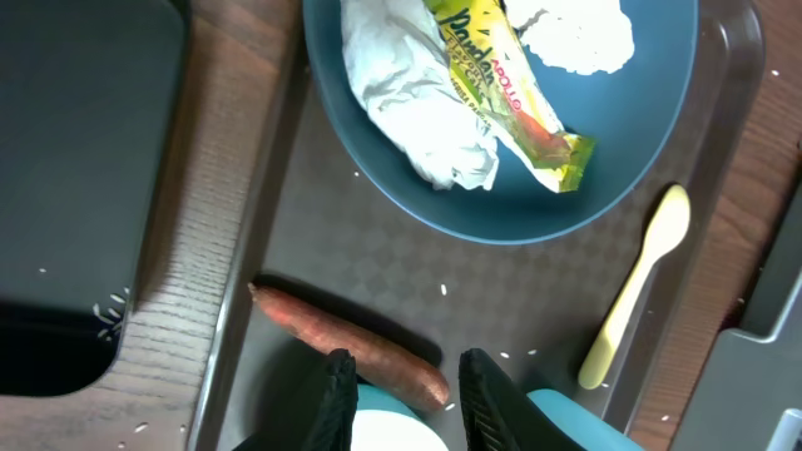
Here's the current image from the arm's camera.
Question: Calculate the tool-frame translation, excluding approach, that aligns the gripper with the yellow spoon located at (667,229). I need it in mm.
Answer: 187 right; 56 down

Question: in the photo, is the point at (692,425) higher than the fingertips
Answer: no

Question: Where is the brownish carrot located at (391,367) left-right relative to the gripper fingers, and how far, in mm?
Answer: 6 left

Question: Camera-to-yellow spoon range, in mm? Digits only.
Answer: 286

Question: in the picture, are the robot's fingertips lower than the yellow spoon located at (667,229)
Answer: yes

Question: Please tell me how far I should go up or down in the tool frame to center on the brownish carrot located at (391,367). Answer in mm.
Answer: 99 down

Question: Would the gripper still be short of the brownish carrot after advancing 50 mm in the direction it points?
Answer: yes

